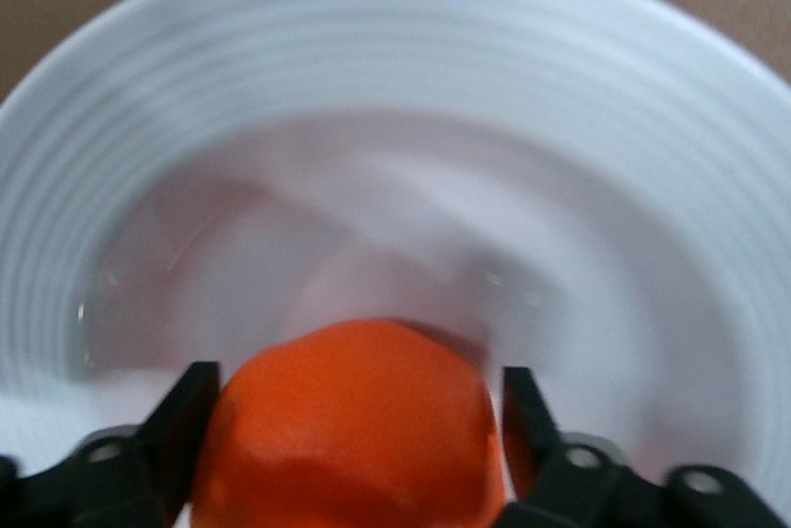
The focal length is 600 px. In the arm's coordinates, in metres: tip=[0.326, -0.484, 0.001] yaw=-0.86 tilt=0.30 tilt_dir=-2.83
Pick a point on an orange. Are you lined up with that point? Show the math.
Orange: pixel (347, 437)
Spot straight below the gripper: (361, 408)
Error right in the picture ≈ 0.005 m (measured parallel to the ground, though from here the point appears left of the landing spot)
Error up in the picture ≈ 0.029 m (measured parallel to the ground, though from here the point appears below the landing spot)
Picture right, in the arm's axes = (cos(yaw), sin(yaw)) = (cos(-0.86), sin(-0.86)) = (0.652, -0.758)
Picture up, in the arm's axes = (-sin(yaw), cos(yaw)) = (0.758, 0.652)
Move = error right × picture right + error up × picture up = 0.005 × (0.652, -0.758) + 0.029 × (0.758, 0.652) = (0.025, 0.015) m
Goal = tip + move = (0.326, -0.484) + (0.025, 0.015) = (0.351, -0.469) m
Length of the move = √(0.025² + 0.015²) = 0.029 m
Lined up (within 0.02 m)? 0.029 ≥ 0.02, so no
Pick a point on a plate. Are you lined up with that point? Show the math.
Plate: pixel (408, 39)
Spot straight below the gripper: (361, 408)
Error right in the picture ≈ 0.016 m
Error up in the picture ≈ 0.101 m
Picture right, in the arm's axes = (cos(yaw), sin(yaw)) = (cos(-0.86), sin(-0.86)) = (0.652, -0.758)
Picture up, in the arm's axes = (-sin(yaw), cos(yaw)) = (0.758, 0.652)
Move = error right × picture right + error up × picture up = 0.016 × (0.652, -0.758) + 0.101 × (0.758, 0.652) = (0.087, 0.054) m
Goal = tip + move = (0.326, -0.484) + (0.087, 0.054) = (0.413, -0.430) m
Length of the move = √(0.087² + 0.054²) = 0.102 m
Lined up (within 0.02 m)? 0.102 ≥ 0.02, so no
